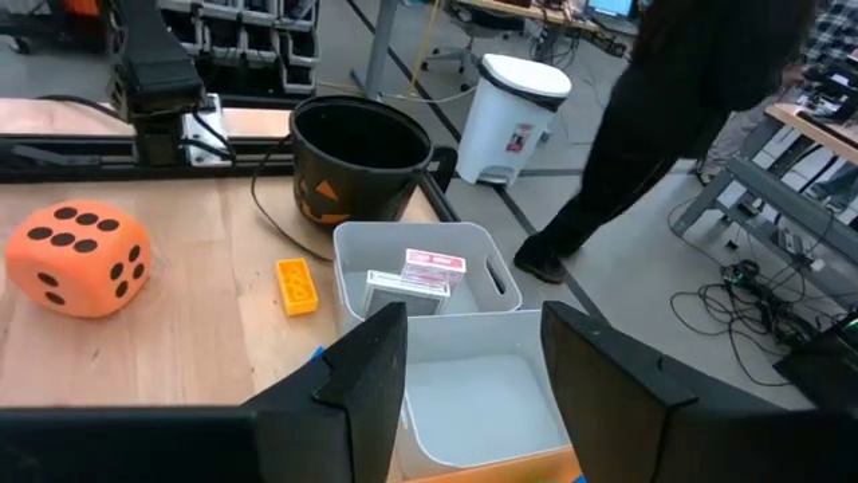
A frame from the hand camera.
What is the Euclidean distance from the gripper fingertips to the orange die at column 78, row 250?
15.9 in.
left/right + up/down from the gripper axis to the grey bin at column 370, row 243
3.2 in to the left; 4.8 in down.
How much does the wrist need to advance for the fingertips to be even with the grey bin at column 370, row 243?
15.0 in.
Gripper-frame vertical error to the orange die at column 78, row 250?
3.0 in down.
